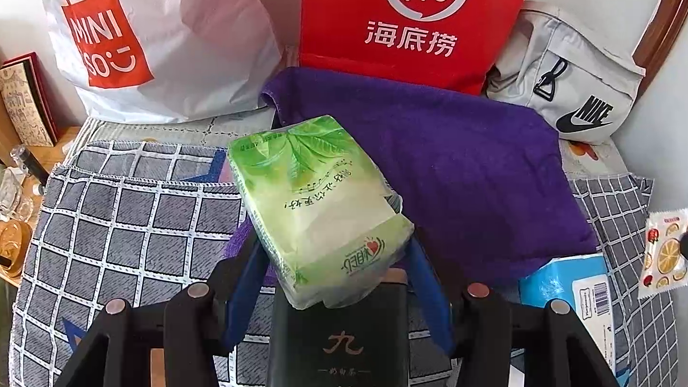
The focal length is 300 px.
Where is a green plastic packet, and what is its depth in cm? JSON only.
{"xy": [331, 226], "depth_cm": 10.2}
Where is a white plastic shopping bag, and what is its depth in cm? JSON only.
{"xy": [161, 31], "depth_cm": 16.9}
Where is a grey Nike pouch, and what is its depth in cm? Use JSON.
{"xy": [555, 67], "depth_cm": 29.4}
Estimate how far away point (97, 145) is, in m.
0.244
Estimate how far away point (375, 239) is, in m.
0.103
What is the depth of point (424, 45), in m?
0.282
